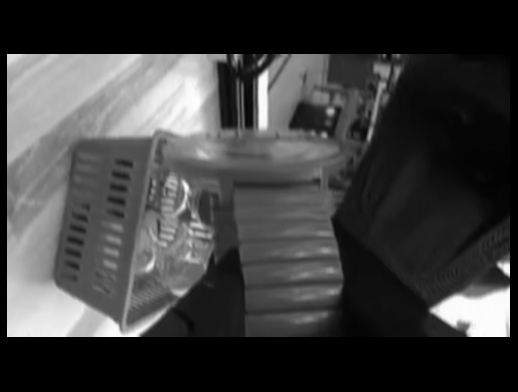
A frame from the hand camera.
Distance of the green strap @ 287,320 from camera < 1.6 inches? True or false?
False
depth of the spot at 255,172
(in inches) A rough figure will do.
4
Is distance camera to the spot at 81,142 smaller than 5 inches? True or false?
False
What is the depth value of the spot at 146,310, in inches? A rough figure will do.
11
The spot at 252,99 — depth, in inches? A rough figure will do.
22
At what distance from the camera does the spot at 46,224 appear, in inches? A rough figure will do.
10
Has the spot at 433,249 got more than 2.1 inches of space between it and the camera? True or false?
True
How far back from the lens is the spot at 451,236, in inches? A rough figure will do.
5
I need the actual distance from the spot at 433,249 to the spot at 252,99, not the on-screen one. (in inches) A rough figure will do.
18
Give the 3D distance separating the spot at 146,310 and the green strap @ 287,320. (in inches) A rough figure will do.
8
